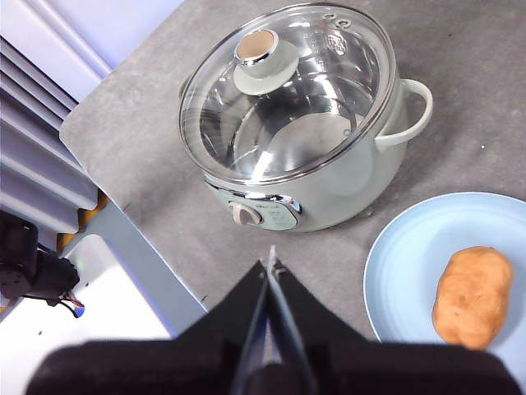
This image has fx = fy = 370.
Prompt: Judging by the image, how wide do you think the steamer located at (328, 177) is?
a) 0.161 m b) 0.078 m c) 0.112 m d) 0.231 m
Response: d)

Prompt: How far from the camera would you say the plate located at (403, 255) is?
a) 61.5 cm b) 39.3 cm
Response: b)

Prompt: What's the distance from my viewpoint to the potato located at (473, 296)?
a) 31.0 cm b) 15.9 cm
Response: a)

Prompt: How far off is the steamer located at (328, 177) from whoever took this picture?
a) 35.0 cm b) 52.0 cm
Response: a)

